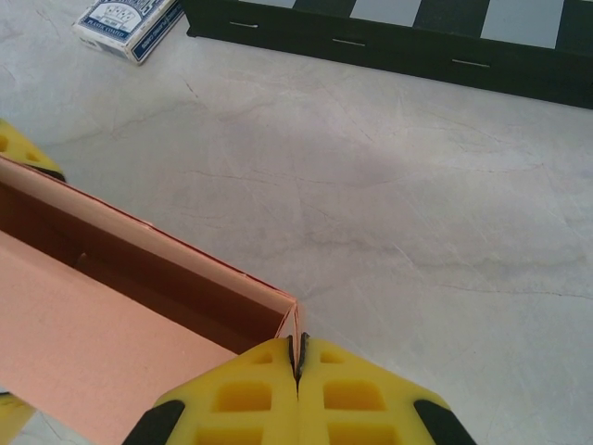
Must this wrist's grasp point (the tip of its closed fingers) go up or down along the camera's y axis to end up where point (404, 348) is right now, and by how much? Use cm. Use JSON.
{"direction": "down", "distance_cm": 3.2}

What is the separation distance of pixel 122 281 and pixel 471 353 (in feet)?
0.633

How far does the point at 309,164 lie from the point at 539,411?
0.183 metres

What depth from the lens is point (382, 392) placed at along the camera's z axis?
0.065m

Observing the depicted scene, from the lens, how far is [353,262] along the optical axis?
21.5 centimetres

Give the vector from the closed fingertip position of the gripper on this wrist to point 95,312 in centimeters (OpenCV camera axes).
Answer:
(-6.2, -0.8, 1.8)

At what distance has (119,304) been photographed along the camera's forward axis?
0.363ft

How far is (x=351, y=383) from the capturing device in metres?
0.069

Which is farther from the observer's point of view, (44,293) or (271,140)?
(271,140)

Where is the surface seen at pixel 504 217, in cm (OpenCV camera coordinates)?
(12.5, -0.4, 21.2)

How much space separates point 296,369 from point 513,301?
171 mm

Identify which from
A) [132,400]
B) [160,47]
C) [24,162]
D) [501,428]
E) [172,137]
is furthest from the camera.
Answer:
[160,47]

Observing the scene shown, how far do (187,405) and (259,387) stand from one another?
1.4 cm

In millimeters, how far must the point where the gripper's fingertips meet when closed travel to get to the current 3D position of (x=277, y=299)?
29

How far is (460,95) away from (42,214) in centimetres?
25.8

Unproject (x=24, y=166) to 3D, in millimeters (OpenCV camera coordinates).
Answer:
(-104, -22, 140)

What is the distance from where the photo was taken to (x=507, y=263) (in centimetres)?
20.3

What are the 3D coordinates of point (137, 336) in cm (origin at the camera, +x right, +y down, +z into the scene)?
(-4.6, 3.4, 10.7)

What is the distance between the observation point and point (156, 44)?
0.298 m

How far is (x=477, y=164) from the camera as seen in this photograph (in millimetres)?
227

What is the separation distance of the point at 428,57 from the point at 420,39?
0.051ft

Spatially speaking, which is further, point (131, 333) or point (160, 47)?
point (160, 47)

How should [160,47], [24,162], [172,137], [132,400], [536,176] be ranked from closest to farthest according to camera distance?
[132,400]
[24,162]
[536,176]
[172,137]
[160,47]

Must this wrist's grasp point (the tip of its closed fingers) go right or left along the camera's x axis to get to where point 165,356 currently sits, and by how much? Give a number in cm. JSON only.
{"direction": "left", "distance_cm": 3.8}

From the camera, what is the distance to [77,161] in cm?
26.8

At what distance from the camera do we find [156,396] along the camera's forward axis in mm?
102

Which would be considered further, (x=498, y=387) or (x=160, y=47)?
(x=160, y=47)
